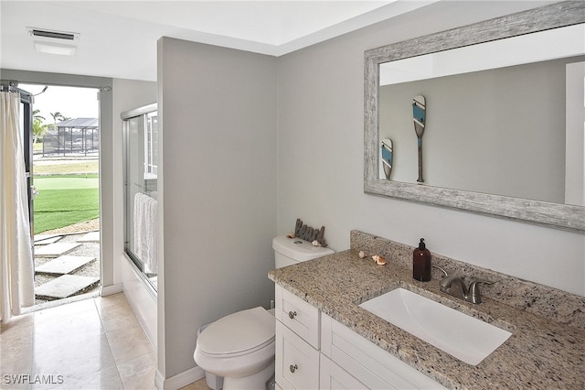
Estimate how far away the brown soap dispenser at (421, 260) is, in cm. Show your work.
Edges: (421, 237), (421, 281)
Actual size: about 19.7 cm
Apparent size = 281 - 237 = 44 px
Focal length: about 360 px
Depth = focal length * actual size / apparent size = 360 * 19.7 / 44 = 161.2 cm
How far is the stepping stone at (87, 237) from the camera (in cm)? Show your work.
Edges: (77, 239), (99, 239)
Actual size: about 33.6 cm
Apparent size = 99 - 77 = 22 px
Depth = focal length * actual size / apparent size = 360 * 33.6 / 22 = 549.8 cm
